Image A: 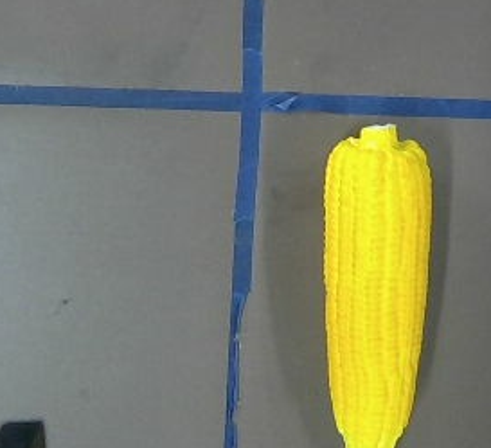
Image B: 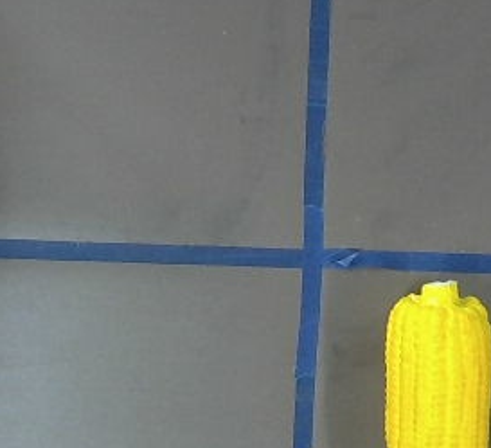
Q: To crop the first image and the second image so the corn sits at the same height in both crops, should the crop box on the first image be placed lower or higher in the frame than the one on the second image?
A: Higher
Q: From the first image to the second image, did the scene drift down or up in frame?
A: Down
